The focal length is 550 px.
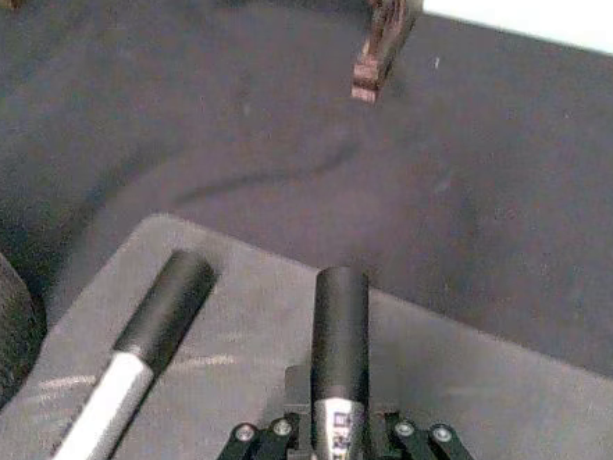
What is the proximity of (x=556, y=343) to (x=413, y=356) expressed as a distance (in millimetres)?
56

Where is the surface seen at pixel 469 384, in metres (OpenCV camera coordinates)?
(0.059, 0.056, 0.201)

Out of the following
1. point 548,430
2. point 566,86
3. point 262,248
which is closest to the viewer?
point 548,430

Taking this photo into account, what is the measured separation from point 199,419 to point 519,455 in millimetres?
110

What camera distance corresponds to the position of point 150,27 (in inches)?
13.49

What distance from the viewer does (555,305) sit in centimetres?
21.9

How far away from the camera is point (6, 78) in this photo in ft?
1.030

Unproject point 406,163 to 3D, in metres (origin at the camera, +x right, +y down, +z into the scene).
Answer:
(0.049, -0.033, 0.267)

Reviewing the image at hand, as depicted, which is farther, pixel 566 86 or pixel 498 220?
pixel 566 86

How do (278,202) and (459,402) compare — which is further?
(278,202)

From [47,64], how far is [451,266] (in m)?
0.259

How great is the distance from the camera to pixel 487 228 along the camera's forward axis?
24.2 centimetres

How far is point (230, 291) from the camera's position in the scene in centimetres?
22.6

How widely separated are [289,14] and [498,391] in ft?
0.851

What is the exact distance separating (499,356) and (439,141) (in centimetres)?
11.6

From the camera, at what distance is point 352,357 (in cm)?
15.5

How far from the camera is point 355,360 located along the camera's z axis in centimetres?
15.5

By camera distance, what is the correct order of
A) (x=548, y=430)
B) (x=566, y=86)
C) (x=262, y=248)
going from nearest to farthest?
(x=548, y=430) < (x=262, y=248) < (x=566, y=86)

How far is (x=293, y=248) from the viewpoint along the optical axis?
0.783 feet

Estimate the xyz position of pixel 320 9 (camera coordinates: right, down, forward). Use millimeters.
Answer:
(9, -144, 351)

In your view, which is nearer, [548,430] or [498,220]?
[548,430]

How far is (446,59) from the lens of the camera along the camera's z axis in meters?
0.317

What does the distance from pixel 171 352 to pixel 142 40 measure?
0.699ft
